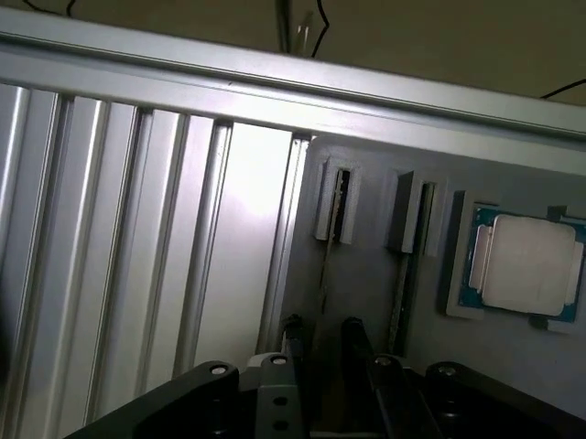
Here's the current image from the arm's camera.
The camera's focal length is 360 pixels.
camera-to-thin edge-on strip at pixel (324,277) distance: 17 cm.
distance from camera to the slatted aluminium table at pixel (137,255): 18 cm.
nearer to lens (the point at (508,157) / the point at (330,232)): The point at (330,232).
Distance (the square silver processor chip at pixel (526,264), the slatted aluminium table at pixel (137,255)): 18 cm.
depth to the square silver processor chip at pixel (526,264): 16 cm.
the point at (455,213) distance to camera: 17 cm.
the point at (249,295) depth (from camera): 18 cm.
